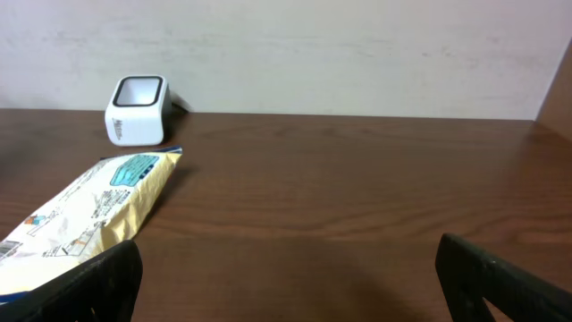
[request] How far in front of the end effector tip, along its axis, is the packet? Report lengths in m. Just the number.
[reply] 0.166
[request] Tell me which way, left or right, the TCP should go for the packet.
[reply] left
